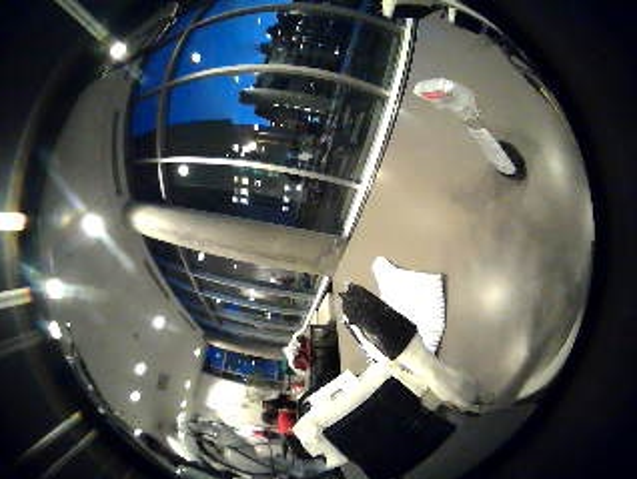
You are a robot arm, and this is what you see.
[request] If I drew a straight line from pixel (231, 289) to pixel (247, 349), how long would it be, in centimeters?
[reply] 323.7 cm
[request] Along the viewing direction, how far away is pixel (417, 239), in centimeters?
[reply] 40.3 cm
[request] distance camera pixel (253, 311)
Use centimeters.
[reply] 458.1 cm
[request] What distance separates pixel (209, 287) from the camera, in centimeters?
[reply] 367.0 cm
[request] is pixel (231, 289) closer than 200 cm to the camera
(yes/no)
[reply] No
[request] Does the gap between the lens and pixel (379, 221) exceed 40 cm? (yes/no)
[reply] Yes
